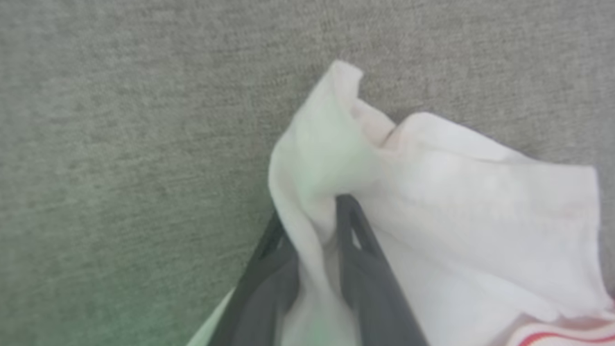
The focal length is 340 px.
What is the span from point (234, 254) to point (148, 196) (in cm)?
2.7

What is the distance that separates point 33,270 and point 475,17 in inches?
5.48

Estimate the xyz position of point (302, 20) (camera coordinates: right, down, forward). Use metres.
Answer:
(-0.001, -0.041, 0.093)

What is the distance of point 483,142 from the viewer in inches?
3.94

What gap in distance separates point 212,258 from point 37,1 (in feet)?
0.249

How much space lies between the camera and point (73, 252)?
0.292ft

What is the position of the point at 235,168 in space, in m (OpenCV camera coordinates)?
(-0.019, -0.001, 0.093)

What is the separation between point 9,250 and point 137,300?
0.033 meters

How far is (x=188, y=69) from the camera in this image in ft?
0.295

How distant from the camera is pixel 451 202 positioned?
9.9cm

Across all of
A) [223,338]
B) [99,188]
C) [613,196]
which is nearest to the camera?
[223,338]

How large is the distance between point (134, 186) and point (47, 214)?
0.022 meters

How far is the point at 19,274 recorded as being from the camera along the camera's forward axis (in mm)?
88

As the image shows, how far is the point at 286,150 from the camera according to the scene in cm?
9.1

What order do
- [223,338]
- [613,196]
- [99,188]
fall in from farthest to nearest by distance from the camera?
1. [613,196]
2. [99,188]
3. [223,338]

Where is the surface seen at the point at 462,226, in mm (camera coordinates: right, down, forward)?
(46, 16, 98)

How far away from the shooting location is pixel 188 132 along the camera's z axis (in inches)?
3.57

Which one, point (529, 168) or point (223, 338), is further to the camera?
point (529, 168)

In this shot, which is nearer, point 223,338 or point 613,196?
point 223,338

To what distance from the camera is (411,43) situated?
9.7 centimetres

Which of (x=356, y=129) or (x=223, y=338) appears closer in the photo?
(x=223, y=338)

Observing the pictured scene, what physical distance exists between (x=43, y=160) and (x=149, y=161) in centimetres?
2.5

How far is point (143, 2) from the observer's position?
8.8 cm
